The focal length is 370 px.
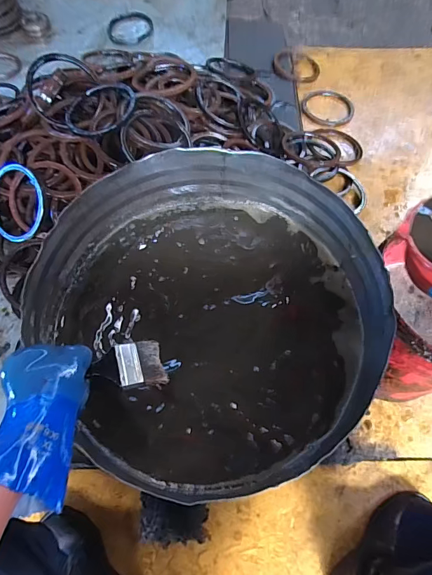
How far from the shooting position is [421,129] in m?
1.319

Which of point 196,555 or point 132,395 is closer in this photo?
point 132,395

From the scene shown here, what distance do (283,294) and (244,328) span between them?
0.101m

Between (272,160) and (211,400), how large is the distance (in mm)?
449

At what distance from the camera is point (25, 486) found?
1.203 feet

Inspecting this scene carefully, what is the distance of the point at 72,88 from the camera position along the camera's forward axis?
3.831ft

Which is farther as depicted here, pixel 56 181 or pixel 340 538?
pixel 56 181

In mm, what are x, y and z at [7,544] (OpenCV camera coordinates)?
(-231, 286, 413)

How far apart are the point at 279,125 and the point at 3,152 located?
2.808ft

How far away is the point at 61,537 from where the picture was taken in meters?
0.702

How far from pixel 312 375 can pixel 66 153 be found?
868mm

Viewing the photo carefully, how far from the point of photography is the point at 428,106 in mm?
1367

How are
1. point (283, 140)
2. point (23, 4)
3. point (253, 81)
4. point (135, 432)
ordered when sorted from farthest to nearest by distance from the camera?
point (23, 4)
point (253, 81)
point (283, 140)
point (135, 432)

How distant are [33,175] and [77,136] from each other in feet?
0.585

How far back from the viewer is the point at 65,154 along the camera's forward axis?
1.020 metres

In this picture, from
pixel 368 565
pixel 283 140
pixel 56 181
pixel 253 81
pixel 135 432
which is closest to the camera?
pixel 135 432

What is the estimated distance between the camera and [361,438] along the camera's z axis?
82.6cm

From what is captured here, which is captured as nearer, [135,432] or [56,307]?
[135,432]

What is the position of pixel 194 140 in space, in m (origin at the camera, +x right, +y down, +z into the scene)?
(-0.060, -0.414, 1.045)

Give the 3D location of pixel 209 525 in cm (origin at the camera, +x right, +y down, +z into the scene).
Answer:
(-1.4, 48.8, 75.9)

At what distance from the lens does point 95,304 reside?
69.6cm

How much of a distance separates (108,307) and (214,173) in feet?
1.113

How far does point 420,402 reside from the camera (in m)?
0.875
